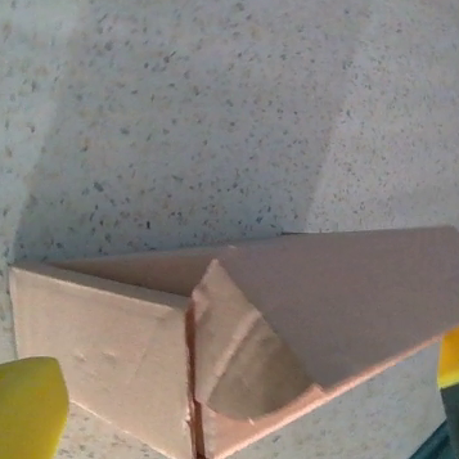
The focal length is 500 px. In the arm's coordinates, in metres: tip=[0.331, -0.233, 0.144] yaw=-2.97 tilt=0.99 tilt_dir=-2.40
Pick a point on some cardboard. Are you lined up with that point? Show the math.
Cardboard: pixel (201, 349)
Going straight down, the gripper lands at: (211, 361)
Gap right in the image ≈ 0.004 m
Gap up in the image ≈ 0.000 m
Image right, in the arm's axes = (cos(yaw), sin(yaw)) = (cos(-2.97), sin(-2.97)) = (-0.985, -0.171)
Image up, in the arm's axes = (-sin(yaw), cos(yaw)) = (0.171, -0.985)
Move = gap right × image right + gap up × image up = 0.004 × (-0.985, -0.171) + 0.000 × (0.171, -0.985) = (-0.004, -0.001) m
Goal = tip + move = (0.331, -0.233) + (-0.004, -0.001) = (0.327, -0.234) m
Distance to move = √((-0.004)² + (-0.001)²) = 0.004 m
Lined up (within 0.02 m)? 0.004 < 0.02, so yes
